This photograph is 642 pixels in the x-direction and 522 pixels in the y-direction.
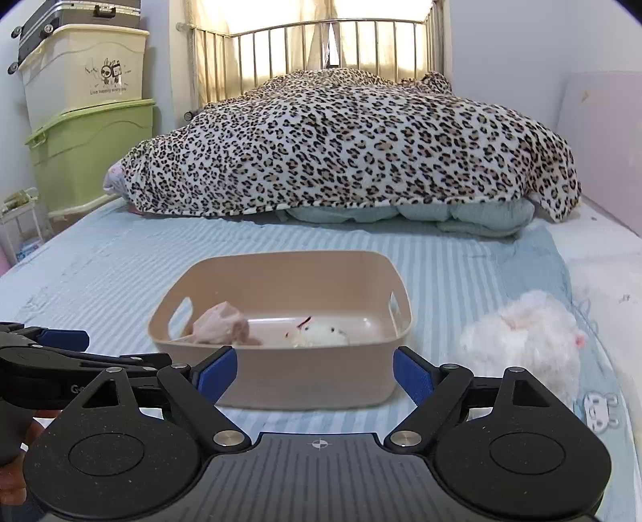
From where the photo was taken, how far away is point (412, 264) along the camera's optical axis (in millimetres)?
608

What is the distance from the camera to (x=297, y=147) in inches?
27.22

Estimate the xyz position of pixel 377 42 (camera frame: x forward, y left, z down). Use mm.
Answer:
(1445, -363, -1528)

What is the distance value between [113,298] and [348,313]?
480 mm

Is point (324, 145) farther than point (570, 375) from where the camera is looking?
Yes

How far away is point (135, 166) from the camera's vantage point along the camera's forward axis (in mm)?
875

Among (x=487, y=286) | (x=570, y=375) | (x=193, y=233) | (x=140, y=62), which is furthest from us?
(x=140, y=62)

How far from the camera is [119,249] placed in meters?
0.71

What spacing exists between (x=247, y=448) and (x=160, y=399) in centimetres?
3.9

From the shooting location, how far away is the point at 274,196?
767 millimetres

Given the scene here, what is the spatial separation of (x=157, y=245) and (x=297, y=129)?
482mm

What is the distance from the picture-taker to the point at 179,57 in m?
1.22

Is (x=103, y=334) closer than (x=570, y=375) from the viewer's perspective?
No

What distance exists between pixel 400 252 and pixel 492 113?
432 millimetres

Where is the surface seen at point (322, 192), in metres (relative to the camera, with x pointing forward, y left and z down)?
(0.731, -0.005, -0.222)

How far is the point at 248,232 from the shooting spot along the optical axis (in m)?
0.75

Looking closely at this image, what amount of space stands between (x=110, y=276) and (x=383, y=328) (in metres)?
0.62

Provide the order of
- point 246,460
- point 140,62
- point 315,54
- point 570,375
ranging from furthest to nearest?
point 315,54 → point 140,62 → point 570,375 → point 246,460

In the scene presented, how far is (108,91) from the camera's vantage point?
0.92m

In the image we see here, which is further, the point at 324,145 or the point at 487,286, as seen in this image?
the point at 324,145

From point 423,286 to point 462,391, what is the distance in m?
0.48

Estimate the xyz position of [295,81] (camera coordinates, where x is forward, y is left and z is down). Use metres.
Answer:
(1.329, 0.131, -1.059)

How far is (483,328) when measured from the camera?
28.9 centimetres
